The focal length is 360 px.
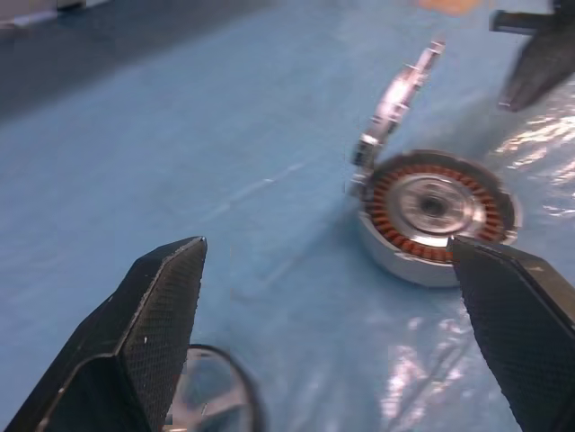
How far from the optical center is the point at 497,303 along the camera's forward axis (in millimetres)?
79

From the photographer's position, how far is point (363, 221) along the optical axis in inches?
8.42

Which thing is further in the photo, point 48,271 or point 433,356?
point 48,271

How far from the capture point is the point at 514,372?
2.88 inches

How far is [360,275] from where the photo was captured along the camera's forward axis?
8.63 inches

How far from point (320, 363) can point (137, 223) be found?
0.531ft

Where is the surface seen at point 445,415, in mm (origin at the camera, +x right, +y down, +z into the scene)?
(77, 96, 170)

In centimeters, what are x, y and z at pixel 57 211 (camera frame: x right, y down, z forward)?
(-17.8, -0.6, 26.8)

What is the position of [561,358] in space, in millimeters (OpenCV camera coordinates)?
(48, 24, 60)

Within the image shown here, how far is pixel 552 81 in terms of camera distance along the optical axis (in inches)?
8.08

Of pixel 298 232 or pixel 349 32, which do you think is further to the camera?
pixel 349 32

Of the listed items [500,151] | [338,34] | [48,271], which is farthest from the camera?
[338,34]

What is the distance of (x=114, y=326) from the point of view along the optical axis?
62 mm

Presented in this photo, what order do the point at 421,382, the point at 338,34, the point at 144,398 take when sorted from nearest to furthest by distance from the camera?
the point at 144,398 < the point at 421,382 < the point at 338,34

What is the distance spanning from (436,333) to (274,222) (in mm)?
123

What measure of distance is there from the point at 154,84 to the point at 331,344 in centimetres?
32.7

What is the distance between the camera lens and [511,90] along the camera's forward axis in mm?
213

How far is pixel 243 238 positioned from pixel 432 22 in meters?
0.38

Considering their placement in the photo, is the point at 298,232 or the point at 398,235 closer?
the point at 398,235

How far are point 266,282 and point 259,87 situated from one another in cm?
22.3

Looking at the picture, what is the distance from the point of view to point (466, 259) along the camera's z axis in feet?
0.30

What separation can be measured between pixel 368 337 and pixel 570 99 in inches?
12.02

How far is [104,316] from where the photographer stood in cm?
6.6
